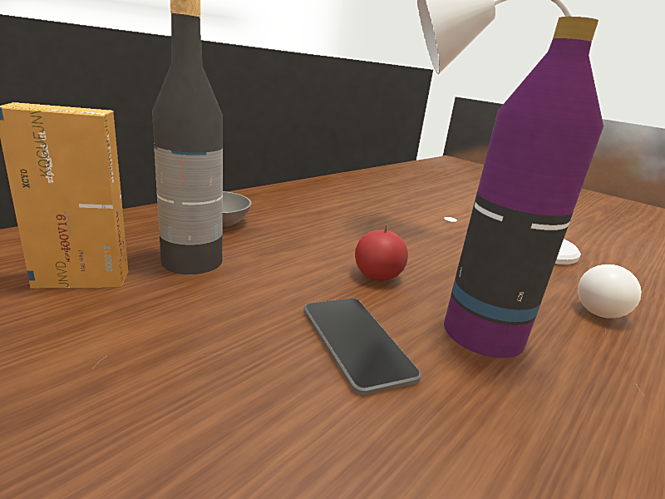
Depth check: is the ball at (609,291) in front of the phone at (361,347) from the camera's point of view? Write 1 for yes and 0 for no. 0
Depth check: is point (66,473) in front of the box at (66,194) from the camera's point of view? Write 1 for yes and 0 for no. 1
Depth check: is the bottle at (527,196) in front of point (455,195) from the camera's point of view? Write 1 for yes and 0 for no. 1
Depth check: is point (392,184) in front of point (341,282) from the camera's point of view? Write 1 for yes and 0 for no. 0
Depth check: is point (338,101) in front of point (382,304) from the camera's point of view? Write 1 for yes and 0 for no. 0
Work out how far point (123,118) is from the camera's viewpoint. 76.9 cm.
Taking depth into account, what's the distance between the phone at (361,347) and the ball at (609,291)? 31.7 cm.
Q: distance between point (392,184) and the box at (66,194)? 74.6 cm.
